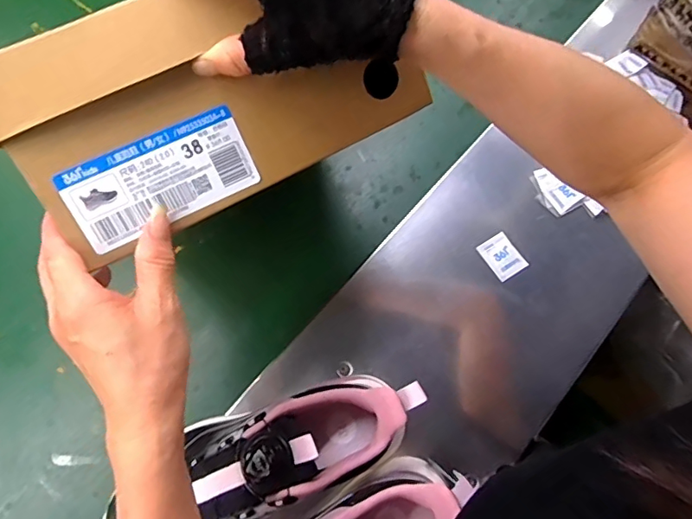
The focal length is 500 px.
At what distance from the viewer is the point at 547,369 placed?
1.659 feet

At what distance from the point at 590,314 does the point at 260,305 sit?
0.348m

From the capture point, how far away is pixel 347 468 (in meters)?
0.371

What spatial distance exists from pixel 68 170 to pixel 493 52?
0.804ft

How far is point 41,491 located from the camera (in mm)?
473

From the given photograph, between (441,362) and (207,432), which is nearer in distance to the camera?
(207,432)

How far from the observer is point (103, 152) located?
0.936 feet

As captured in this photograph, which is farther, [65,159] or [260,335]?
[260,335]

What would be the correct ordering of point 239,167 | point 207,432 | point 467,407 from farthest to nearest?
point 467,407
point 207,432
point 239,167

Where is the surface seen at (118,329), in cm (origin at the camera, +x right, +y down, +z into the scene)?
(-11.9, 3.7, 26.4)

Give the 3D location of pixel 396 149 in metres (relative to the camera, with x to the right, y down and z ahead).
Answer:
(0.061, -0.132, 0.602)

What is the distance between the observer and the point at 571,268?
1.748 feet

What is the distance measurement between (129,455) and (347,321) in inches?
11.32

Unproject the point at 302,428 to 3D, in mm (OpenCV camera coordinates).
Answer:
(-38, 148, 438)

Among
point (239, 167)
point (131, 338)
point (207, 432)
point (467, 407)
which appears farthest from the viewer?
point (467, 407)

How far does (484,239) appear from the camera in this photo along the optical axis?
0.538 meters

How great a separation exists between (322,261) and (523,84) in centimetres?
33.8

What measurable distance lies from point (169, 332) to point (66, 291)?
57mm

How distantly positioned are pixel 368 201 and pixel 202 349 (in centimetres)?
24.6

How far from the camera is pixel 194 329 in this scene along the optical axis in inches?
20.98

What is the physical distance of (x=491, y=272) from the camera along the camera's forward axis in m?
0.529

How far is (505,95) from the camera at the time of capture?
0.980ft

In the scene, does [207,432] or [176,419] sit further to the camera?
[207,432]
